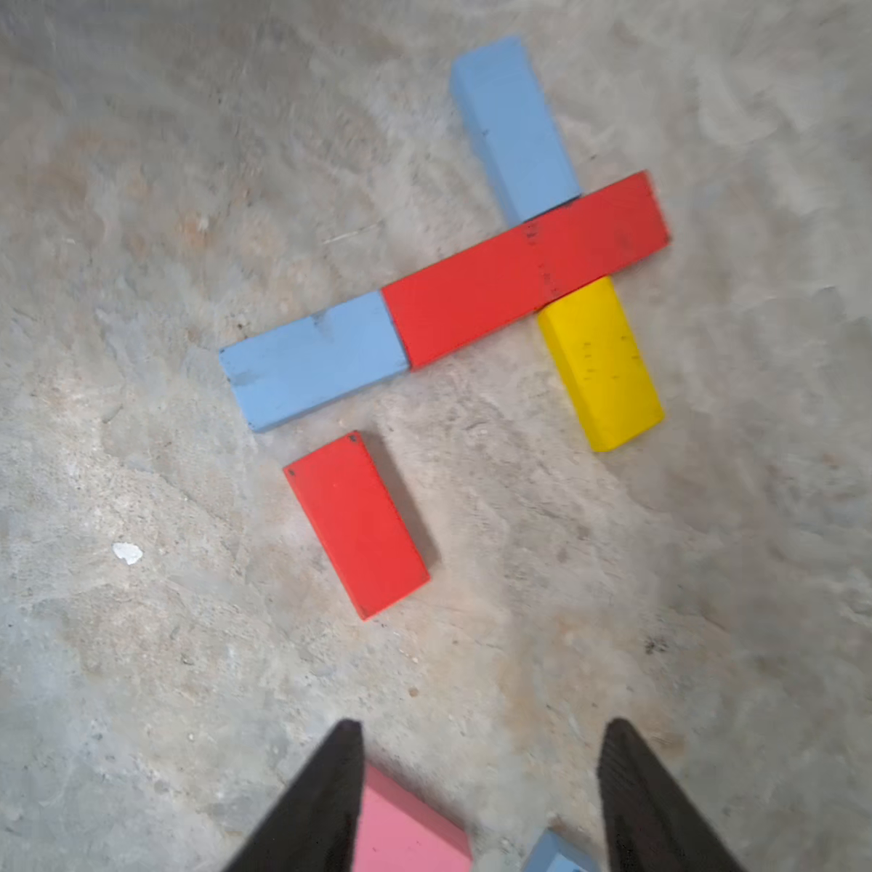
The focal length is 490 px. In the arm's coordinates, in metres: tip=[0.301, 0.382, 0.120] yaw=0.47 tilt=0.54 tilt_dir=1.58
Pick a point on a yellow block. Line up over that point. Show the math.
Yellow block: pixel (582, 322)
Spot straight below the gripper: (411, 597)
Gap right in the picture ≈ 0.065 m
Gap up in the picture ≈ 0.104 m
Picture right, in the arm's axes = (cos(yaw), sin(yaw)) = (cos(0.47), sin(0.47)) = (0.892, 0.453)
Picture up, in the arm's axes = (-sin(yaw), cos(yaw)) = (-0.453, 0.892)
Move = gap right × picture right + gap up × picture up = 0.065 × (0.892, 0.453) + 0.104 × (-0.453, 0.892) = (0.011, 0.122) m
Target = tip + move = (0.301, 0.382) + (0.011, 0.122) = (0.312, 0.504) m
Distance to move = √(0.011² + 0.122²) = 0.122 m
Lined up to begin with (within 0.02 m)? 0.122 ≥ 0.02, so no
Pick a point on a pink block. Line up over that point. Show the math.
Pink block: pixel (408, 840)
Spot straight below the gripper: (411, 597)
Gap right in the picture ≈ -0.003 m
Gap up in the picture ≈ -0.083 m
Picture right, in the arm's axes = (cos(yaw), sin(yaw)) = (cos(0.47), sin(0.47)) = (0.892, 0.453)
Picture up, in the arm's axes = (-sin(yaw), cos(yaw)) = (-0.453, 0.892)
Move = gap right × picture right + gap up × picture up = -0.003 × (0.892, 0.453) + (-0.083) × (-0.453, 0.892) = (0.035, -0.075) m
Target = tip + move = (0.301, 0.382) + (0.035, -0.075) = (0.336, 0.307) m
Distance to move = √(0.035² + (-0.075)²) = 0.083 m
Lined up to begin with (within 0.02 m)? 0.083 ≥ 0.02, so no
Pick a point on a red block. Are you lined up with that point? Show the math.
Red block: pixel (335, 479)
Spot straight below the gripper: (411, 597)
Gap right in the picture ≈ -0.030 m
Gap up in the picture ≈ 0.044 m
Picture right, in the arm's axes = (cos(yaw), sin(yaw)) = (cos(0.47), sin(0.47)) = (0.892, 0.453)
Picture up, in the arm's axes = (-sin(yaw), cos(yaw)) = (-0.453, 0.892)
Move = gap right × picture right + gap up × picture up = -0.030 × (0.892, 0.453) + 0.044 × (-0.453, 0.892) = (-0.047, 0.026) m
Target = tip + move = (0.301, 0.382) + (-0.047, 0.026) = (0.254, 0.408) m
Distance to move = √((-0.047)² + 0.026²) = 0.054 m
Lined up (within 0.02 m)? 0.054 ≥ 0.02, so no
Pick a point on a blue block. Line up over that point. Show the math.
Blue block: pixel (495, 86)
Spot straight below the gripper: (411, 597)
Gap right in the picture ≈ 0.027 m
Gap up in the picture ≈ 0.186 m
Picture right, in the arm's axes = (cos(yaw), sin(yaw)) = (cos(0.47), sin(0.47)) = (0.892, 0.453)
Picture up, in the arm's axes = (-sin(yaw), cos(yaw)) = (-0.453, 0.892)
Move = gap right × picture right + gap up × picture up = 0.027 × (0.892, 0.453) + 0.186 × (-0.453, 0.892) = (-0.060, 0.178) m
Target = tip + move = (0.301, 0.382) + (-0.060, 0.178) = (0.241, 0.560) m
Distance to move = √((-0.060)² + 0.178²) = 0.188 m
Lined up to begin with (within 0.02 m)? 0.188 ≥ 0.02, so no
